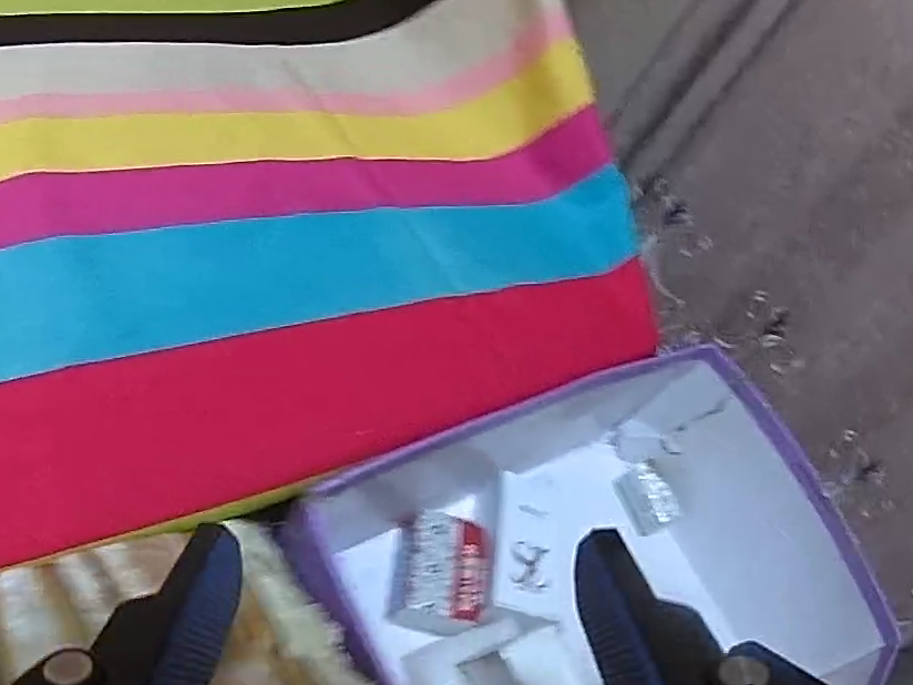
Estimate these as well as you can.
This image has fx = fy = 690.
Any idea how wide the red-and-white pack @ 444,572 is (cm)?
It measures about 4.9 cm.
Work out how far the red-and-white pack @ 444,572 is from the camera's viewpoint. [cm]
I'd estimate 32.8 cm.
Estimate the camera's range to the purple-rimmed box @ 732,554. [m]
0.420 m, roughly.
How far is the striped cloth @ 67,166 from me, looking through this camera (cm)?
27.7 cm from the camera.
